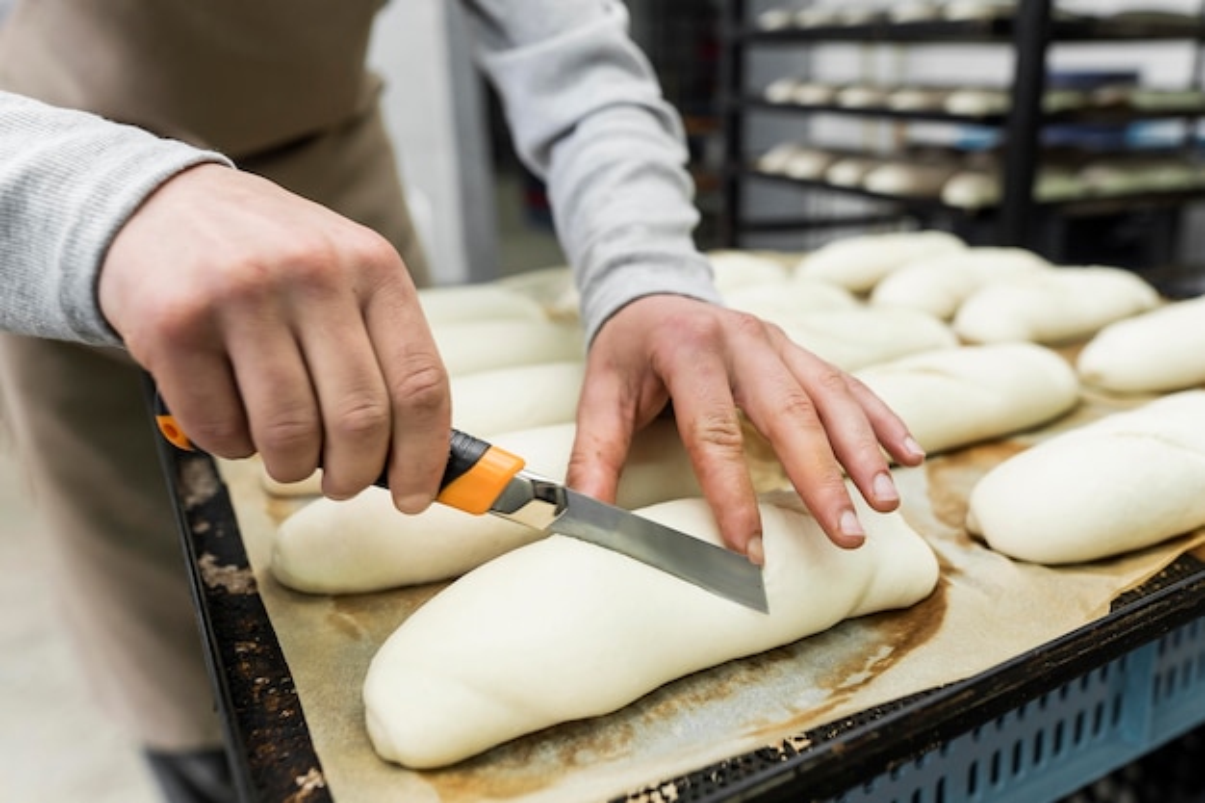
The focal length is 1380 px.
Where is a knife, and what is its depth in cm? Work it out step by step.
Position in the image: (570, 515)
Endpoints: (160, 405), (761, 578)
Size in pixels = √((761 − 160)² + (578 − 405)²) = 625 px
Real size ≈ 22.0 cm
Depth = focal length × real size / size in pixels = 1380 × 22.0 / 625 = 48.6 cm
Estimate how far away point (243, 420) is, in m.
0.407
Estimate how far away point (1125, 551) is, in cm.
56.4
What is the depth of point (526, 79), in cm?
72.4
